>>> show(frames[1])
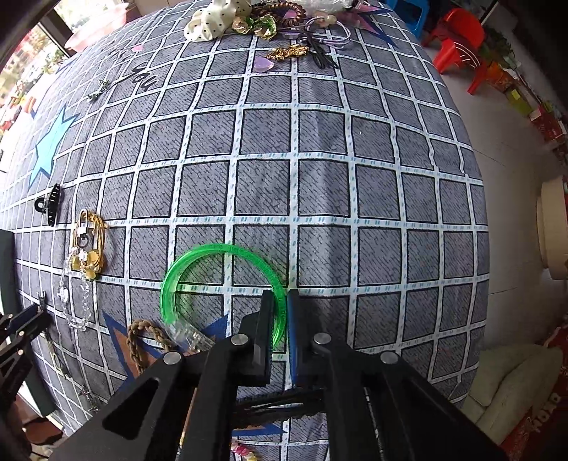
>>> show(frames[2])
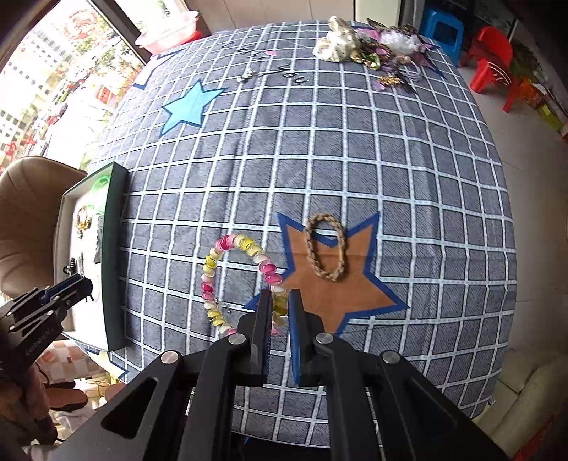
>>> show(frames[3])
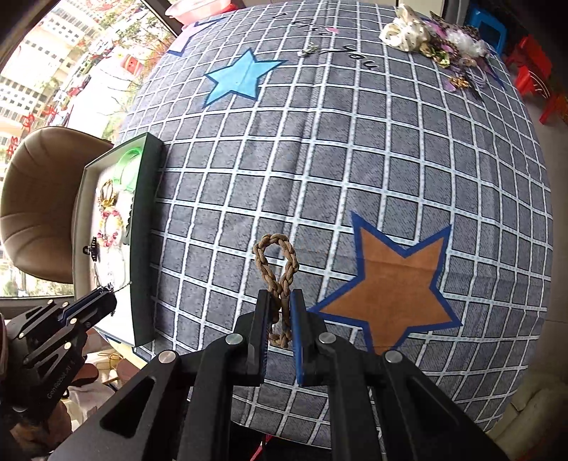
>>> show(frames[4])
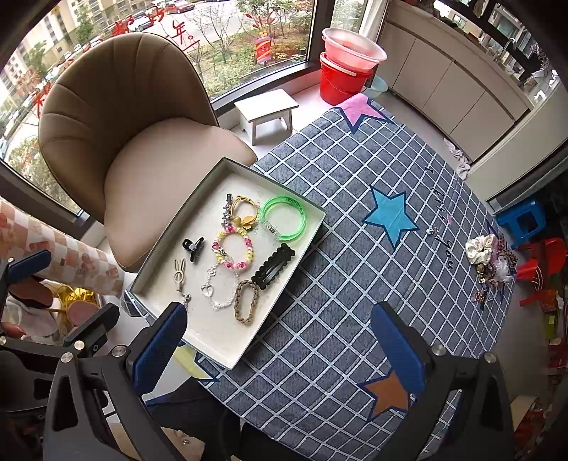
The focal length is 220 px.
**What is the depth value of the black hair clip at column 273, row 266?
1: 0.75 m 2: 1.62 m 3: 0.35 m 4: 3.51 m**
3

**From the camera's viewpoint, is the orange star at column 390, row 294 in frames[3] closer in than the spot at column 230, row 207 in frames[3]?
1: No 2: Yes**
2

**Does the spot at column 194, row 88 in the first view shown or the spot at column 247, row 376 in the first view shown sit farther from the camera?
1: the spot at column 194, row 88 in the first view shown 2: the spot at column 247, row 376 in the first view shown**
1

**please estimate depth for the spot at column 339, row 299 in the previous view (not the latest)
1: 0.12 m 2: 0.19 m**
2

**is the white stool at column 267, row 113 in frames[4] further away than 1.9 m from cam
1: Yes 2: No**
2

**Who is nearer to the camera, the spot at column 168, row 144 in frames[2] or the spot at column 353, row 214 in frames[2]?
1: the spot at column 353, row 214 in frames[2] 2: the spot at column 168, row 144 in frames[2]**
1

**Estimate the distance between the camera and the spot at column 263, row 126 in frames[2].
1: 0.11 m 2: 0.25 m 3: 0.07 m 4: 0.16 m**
2

